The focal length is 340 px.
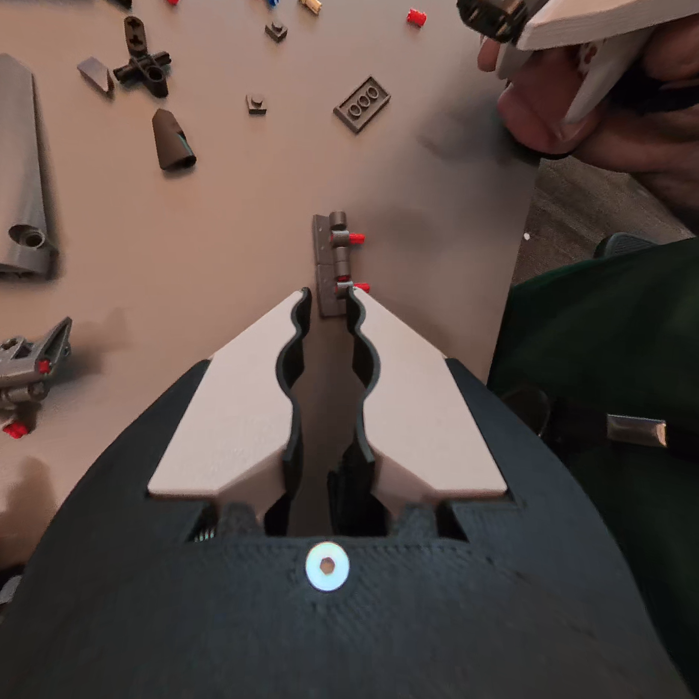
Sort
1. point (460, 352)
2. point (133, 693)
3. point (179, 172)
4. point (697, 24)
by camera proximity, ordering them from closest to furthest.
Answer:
point (133, 693)
point (697, 24)
point (179, 172)
point (460, 352)

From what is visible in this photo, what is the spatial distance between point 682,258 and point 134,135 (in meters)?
0.251

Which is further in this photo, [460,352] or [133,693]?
[460,352]

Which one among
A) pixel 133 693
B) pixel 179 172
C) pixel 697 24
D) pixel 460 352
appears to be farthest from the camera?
pixel 460 352

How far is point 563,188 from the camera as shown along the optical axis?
1321 millimetres

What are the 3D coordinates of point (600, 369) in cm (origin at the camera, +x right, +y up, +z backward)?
(11.0, -0.8, -15.9)

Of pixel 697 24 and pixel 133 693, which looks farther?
pixel 697 24

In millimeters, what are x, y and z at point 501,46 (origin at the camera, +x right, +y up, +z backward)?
(54, 110, -121)

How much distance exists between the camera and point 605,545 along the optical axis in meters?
0.060

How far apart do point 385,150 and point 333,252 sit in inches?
2.60

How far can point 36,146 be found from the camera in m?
0.118

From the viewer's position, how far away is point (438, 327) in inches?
6.98

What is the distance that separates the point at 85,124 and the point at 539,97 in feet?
0.653

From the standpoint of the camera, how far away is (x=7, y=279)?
113mm

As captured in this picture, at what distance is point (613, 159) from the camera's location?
7.46 inches

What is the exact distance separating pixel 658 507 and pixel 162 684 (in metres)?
0.156

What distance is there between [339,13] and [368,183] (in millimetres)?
94

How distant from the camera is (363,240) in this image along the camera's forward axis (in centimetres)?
16.2

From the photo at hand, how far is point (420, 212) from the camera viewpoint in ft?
0.586

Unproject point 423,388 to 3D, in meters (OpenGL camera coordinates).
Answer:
(0.018, -0.009, -0.087)

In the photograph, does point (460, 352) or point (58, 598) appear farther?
point (460, 352)

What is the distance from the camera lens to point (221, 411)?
7.8 centimetres

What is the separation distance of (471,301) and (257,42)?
0.165 meters
